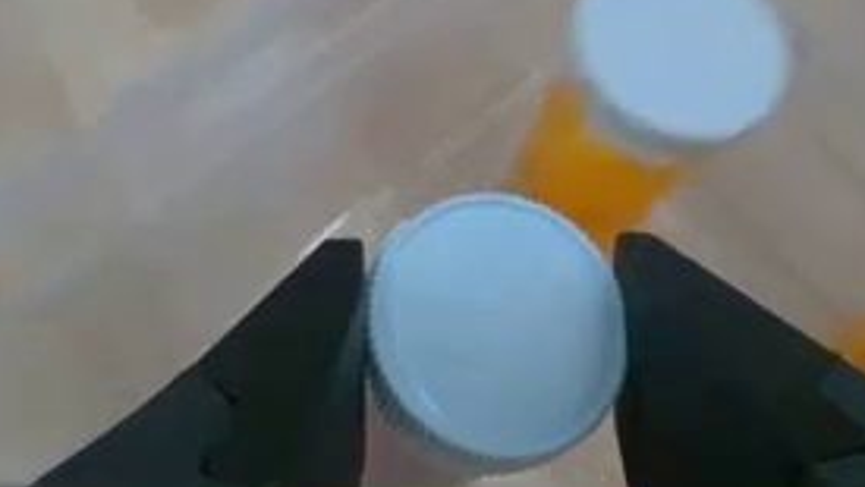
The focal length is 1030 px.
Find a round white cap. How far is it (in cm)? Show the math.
Position in the image: (498, 331)
Endpoints: (498, 196), (498, 469)
Span in pixels = 469 - 196 = 273 px
Physical span ≈ 2.7 cm
Distance = focal length * physical span / span in pixels = 1030 * 2.7 / 273 = 10.2 cm
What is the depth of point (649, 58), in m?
0.13
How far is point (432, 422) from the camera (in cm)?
9.6
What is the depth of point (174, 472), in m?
0.06
